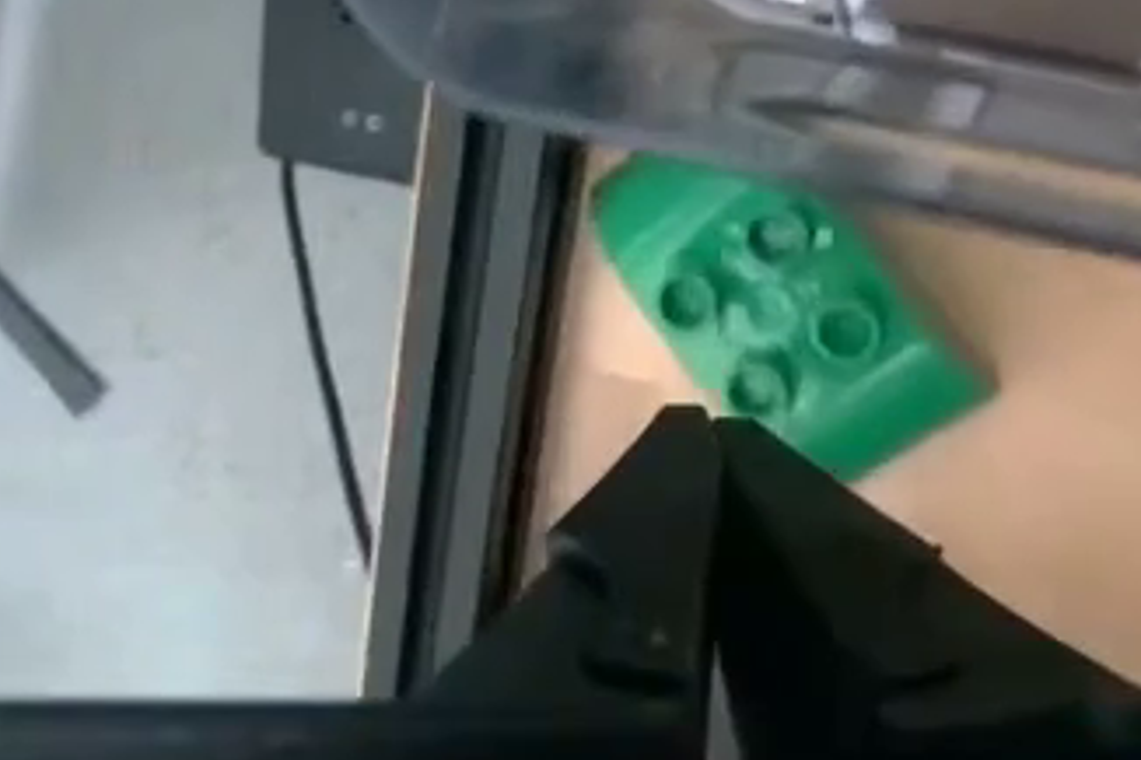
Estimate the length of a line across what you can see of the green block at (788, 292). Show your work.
Physical span ≈ 3.1 cm
Edges: (692, 377), (858, 232)
Span in the image = sqrt((858 - 692)^2 + (377 - 232)^2) = 220 px
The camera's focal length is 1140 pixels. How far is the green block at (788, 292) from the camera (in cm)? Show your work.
Depth = focal length * physical span / span in the image = 1140 * 3.1 / 220 = 16.1 cm
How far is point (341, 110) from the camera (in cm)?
49.9
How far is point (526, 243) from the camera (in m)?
0.172
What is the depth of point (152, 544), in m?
1.357
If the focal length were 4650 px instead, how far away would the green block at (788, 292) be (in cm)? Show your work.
Depth = focal length * physical span / span in the image = 4650 * 3.1 / 220 = 65.5 cm
